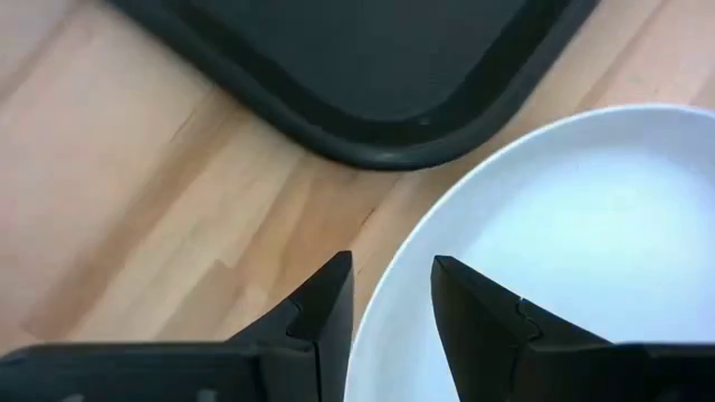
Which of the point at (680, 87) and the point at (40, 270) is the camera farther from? point at (680, 87)
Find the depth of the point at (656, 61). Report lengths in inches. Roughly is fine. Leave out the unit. 8
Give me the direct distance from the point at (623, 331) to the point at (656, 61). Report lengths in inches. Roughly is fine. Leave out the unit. 6
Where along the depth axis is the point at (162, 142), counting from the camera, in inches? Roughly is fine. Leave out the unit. 6
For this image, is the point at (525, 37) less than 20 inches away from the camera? yes
